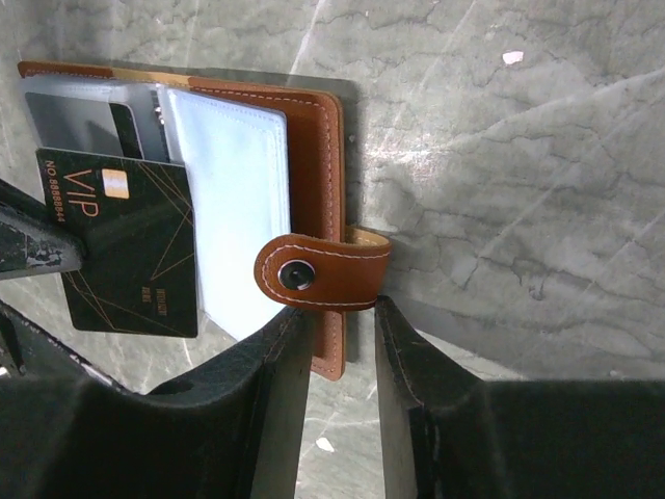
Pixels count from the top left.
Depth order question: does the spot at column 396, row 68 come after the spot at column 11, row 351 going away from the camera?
No.
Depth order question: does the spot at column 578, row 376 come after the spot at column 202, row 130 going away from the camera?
No.
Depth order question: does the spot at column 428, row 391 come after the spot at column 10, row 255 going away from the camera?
No.
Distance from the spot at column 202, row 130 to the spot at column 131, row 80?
3.8 centimeters.
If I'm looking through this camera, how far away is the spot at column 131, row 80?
16.4 centimeters.
